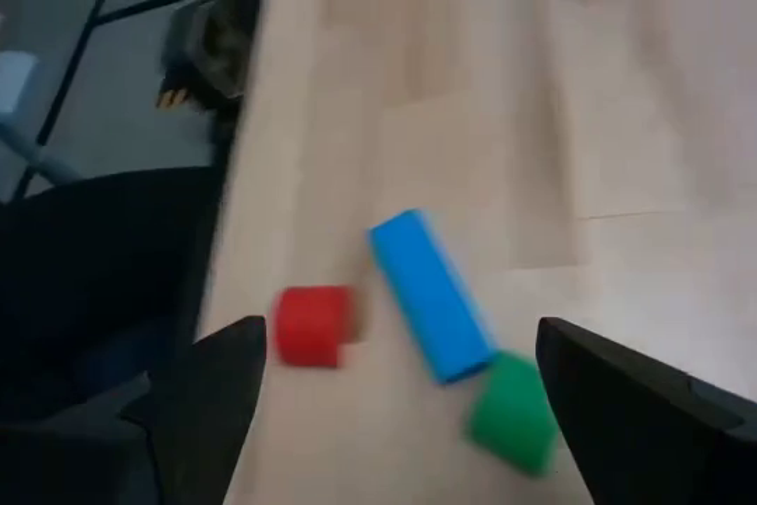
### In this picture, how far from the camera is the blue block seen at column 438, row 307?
0.183 m.

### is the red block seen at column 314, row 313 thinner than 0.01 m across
No.

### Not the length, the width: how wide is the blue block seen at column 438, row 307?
0.026 m.

